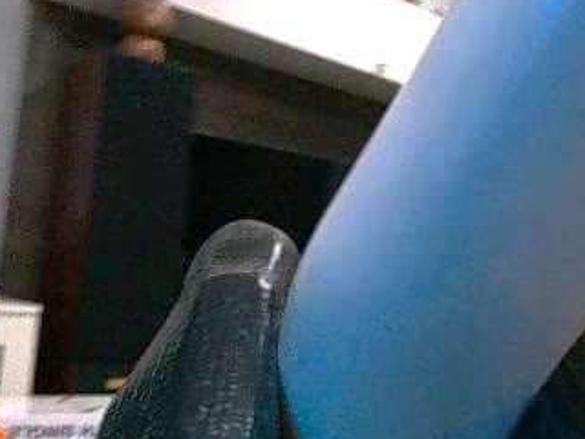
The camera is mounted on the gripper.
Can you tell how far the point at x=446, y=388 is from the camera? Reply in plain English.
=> It's about 62 millimeters away.
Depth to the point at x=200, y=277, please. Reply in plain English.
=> The point at x=200, y=277 sits about 72 millimeters away.
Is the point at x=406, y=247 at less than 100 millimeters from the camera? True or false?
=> true
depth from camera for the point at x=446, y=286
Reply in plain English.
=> About 60 millimeters.
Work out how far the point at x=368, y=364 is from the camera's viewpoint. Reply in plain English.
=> Looks like 63 millimeters.
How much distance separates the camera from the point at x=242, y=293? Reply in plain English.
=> 68 millimeters from the camera.
